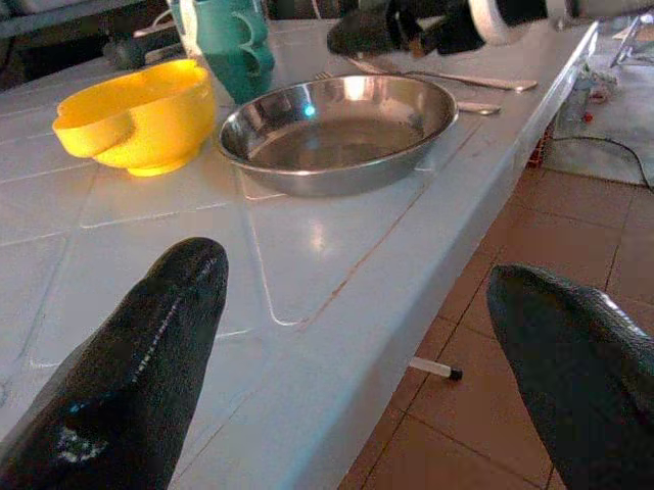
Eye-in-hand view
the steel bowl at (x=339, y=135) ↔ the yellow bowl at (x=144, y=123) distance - 14 cm
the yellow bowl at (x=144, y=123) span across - 11 cm
